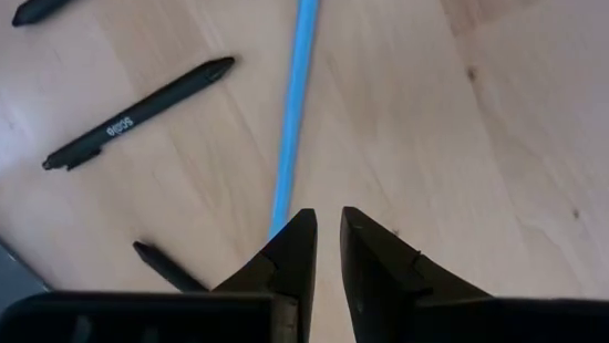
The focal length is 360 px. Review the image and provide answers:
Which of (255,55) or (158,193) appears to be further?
(158,193)

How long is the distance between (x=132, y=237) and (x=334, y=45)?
6.73 inches

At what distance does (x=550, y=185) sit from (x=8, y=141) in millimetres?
299

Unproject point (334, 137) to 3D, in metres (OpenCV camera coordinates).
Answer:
(0.013, -0.015, 0.158)

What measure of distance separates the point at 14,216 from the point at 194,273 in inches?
5.83

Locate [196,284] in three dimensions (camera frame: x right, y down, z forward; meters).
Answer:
(-0.066, 0.069, 0.218)

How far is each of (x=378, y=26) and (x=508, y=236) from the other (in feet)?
0.338

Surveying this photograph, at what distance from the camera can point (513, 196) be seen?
0.147 metres

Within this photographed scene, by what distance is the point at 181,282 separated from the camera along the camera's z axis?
0.708 feet

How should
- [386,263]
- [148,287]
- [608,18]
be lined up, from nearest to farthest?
1. [386,263]
2. [608,18]
3. [148,287]

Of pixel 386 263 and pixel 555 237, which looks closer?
pixel 386 263

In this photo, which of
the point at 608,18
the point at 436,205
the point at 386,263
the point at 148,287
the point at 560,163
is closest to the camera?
the point at 386,263

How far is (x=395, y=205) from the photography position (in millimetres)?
163

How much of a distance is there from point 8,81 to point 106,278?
140mm

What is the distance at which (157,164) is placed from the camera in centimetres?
19.3

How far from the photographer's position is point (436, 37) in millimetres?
132

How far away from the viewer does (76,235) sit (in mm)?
238

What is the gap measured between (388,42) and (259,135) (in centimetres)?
7.0

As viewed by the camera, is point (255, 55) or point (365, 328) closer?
point (365, 328)

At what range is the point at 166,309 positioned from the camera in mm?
34

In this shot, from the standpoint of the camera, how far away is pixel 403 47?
13.7cm

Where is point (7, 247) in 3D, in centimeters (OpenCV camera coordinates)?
(-22.9, 5.8, 26.8)

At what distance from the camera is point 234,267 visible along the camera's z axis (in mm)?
207
